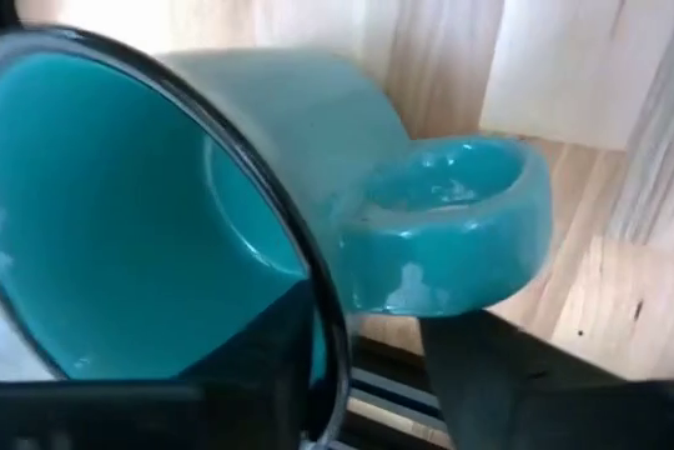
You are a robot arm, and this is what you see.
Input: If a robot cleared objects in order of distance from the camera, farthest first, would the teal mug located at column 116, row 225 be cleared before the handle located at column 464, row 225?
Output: Yes
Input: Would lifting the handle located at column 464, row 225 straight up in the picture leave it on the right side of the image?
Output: Yes
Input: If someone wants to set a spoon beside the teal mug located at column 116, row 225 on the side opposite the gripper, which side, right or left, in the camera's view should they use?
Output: Left
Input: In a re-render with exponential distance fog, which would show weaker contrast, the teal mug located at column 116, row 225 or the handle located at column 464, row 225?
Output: The teal mug
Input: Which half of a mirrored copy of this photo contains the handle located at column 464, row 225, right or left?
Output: Left
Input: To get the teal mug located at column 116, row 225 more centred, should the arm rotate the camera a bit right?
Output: No
